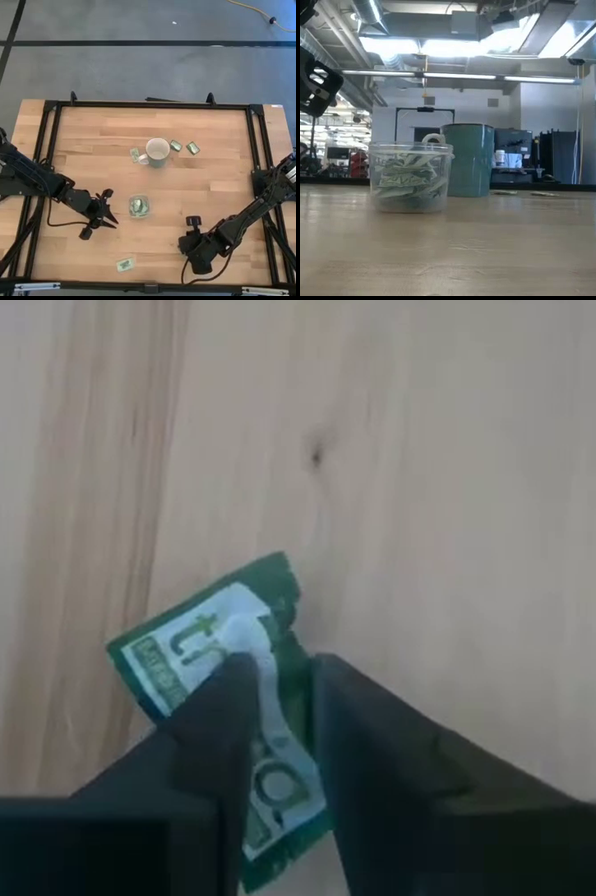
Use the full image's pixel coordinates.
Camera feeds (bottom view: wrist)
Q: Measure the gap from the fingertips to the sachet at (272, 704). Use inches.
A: approximately 0.4 in
